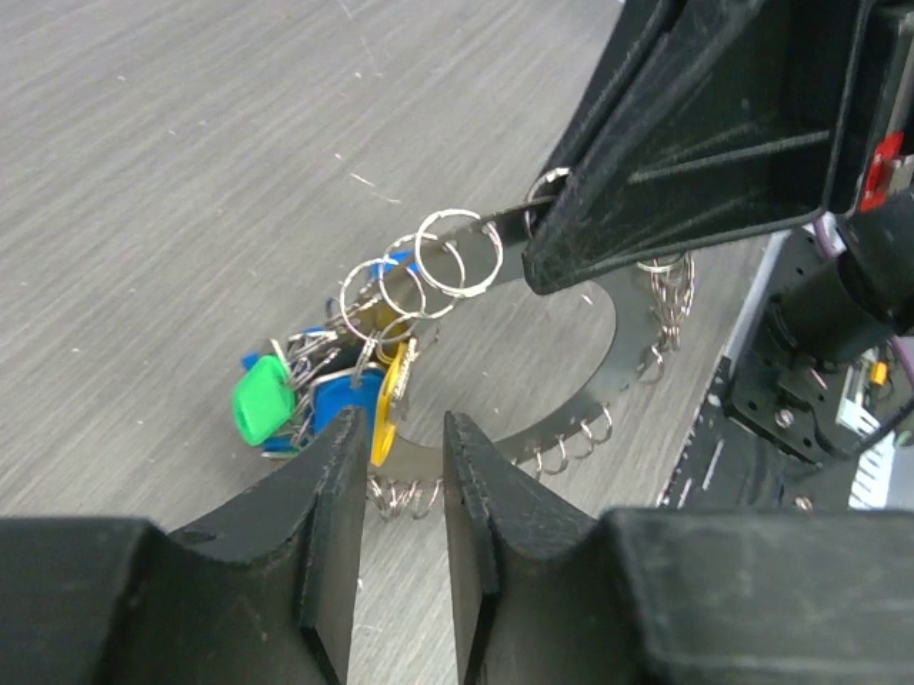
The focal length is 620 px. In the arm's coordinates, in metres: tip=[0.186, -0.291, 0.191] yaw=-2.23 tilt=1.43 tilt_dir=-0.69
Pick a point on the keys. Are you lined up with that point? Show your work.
Keys: pixel (322, 386)
Where the gripper would land if lowered vertically: (326, 572)
Error right in the image ≈ -0.018 m
Error up in the image ≈ 0.022 m
Image right, in the arm's axes = (cos(yaw), sin(yaw)) = (cos(-2.23), sin(-2.23)) = (-0.612, -0.790)
Image up, in the arm's axes = (-sin(yaw), cos(yaw)) = (0.790, -0.612)
Move = error right * image right + error up * image up = -0.018 * (-0.612, -0.790) + 0.022 * (0.790, -0.612) = (0.028, 0.001) m
Goal = tip + move = (0.186, -0.291) + (0.028, 0.001) = (0.214, -0.290) m
Distance to move = sqrt(0.028^2 + 0.001^2) = 0.028 m
Lined up (within 0.02 m)? 0.028 >= 0.02, so no
